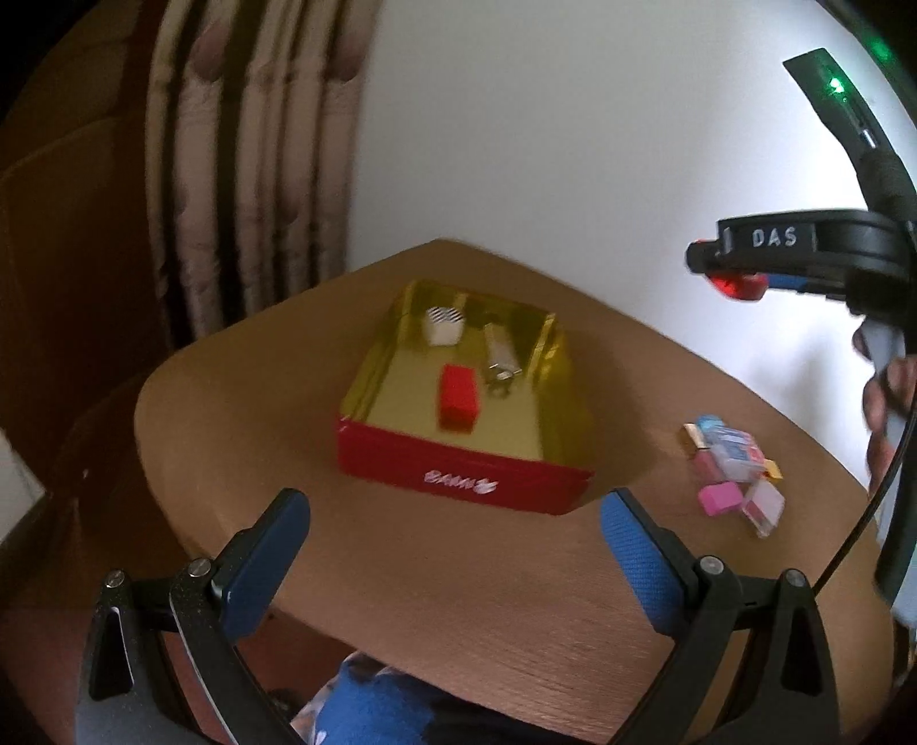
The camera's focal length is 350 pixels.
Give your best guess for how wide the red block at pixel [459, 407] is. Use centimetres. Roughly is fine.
Approximately 3 cm
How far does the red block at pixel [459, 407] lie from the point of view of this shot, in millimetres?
Approximately 294 mm
